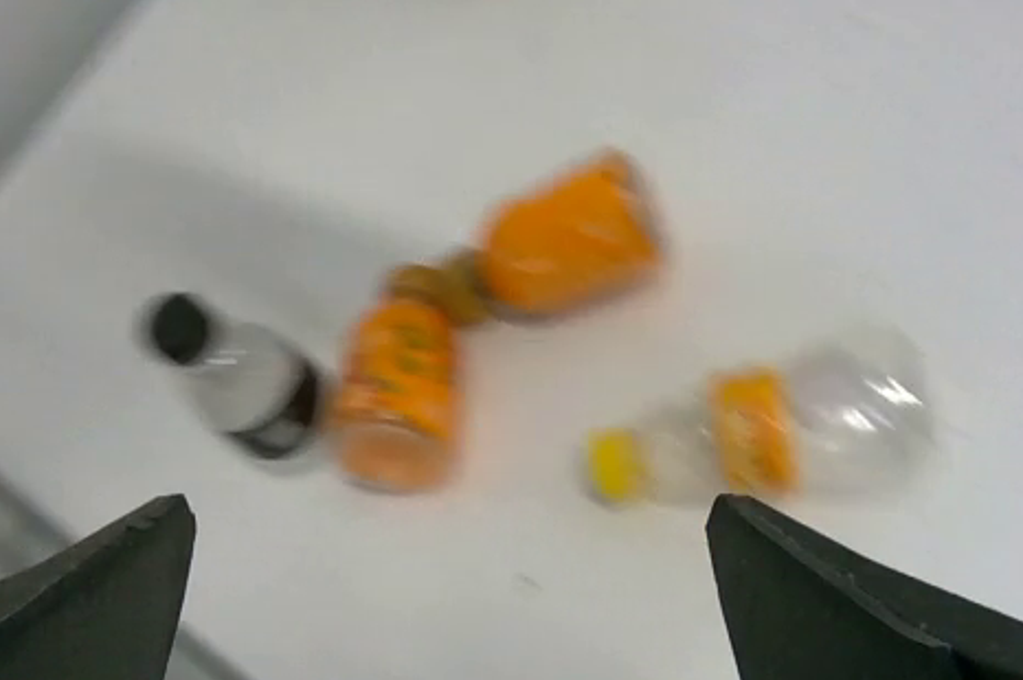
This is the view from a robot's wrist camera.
So that the arms' paths don't cross, which object should the left-hand arm in the image handle, the orange bottle at <396, 420> or the yellow cap at <615, 461>? Format: JSON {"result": "the orange bottle"}
Which side of the yellow cap at <615, 461>, left or right from the camera's view, is nearer to the orange bottle at <396, 420> for a hand to reach in? Format: JSON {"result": "left"}
